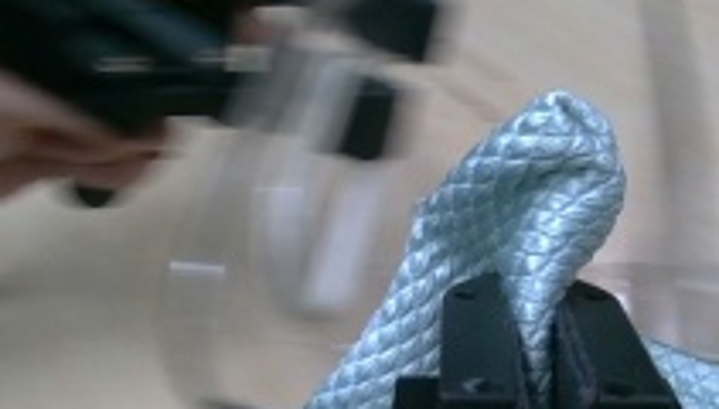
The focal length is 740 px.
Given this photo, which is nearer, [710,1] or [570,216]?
[570,216]

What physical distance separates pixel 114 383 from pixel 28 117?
0.12 meters

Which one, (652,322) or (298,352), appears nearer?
(652,322)

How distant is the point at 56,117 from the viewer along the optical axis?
8.90 inches

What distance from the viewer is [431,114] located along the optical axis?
1.272 feet

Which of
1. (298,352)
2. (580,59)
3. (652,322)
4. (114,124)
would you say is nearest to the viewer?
(114,124)

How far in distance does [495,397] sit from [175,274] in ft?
0.92

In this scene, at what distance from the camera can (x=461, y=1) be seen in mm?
470

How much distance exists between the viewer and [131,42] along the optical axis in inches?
7.54

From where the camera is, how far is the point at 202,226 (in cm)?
35.7

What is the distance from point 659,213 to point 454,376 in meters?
0.26

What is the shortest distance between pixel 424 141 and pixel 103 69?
211 mm

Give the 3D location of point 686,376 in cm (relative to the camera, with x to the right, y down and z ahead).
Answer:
(4.4, 2.3, 9.3)

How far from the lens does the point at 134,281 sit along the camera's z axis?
33.8 cm

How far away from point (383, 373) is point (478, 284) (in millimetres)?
19

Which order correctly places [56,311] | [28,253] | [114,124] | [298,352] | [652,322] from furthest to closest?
1. [28,253]
2. [56,311]
3. [298,352]
4. [652,322]
5. [114,124]

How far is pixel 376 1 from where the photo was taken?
0.743ft

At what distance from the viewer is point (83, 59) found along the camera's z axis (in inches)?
7.28

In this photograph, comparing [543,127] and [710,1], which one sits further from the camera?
[710,1]

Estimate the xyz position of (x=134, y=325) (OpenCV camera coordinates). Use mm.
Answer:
(-93, 51, 318)

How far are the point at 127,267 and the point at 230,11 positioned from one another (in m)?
0.15

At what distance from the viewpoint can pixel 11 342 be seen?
32.4cm

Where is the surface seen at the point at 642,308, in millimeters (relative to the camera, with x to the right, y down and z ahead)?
(108, 39, 270)
